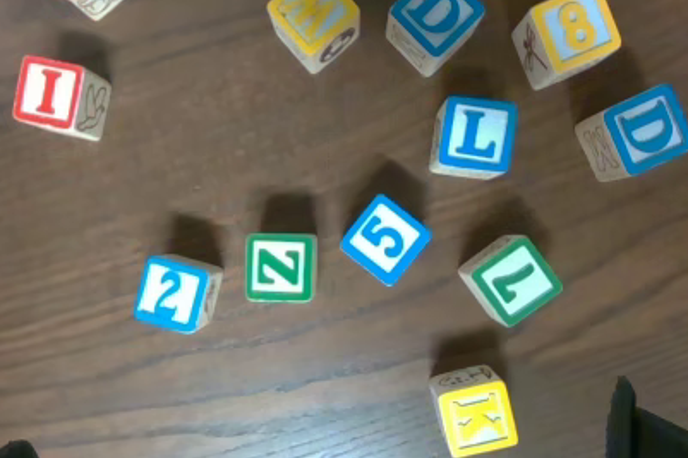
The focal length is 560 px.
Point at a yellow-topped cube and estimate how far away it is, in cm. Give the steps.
Pixel: (470, 390)
Edge pixels: (464, 369), (485, 452)
Size in pixels = √((485 - 464)² + (452 - 369)²) = 86 px
True size ≈ 3.8 cm
Depth = focal length × true size / size in pixels = 560 × 3.8 / 86 = 24.7 cm
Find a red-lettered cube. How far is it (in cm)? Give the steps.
Pixel: (62, 98)
Edge pixels: (55, 130), (70, 63)
Size in pixels = √((70 - 55)² + (130 - 63)²) = 69 px
True size ≈ 3.1 cm
Depth = focal length × true size / size in pixels = 560 × 3.1 / 69 = 25.2 cm
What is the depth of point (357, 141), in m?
0.27
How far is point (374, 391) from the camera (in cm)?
28.1
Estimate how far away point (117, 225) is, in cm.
28.4
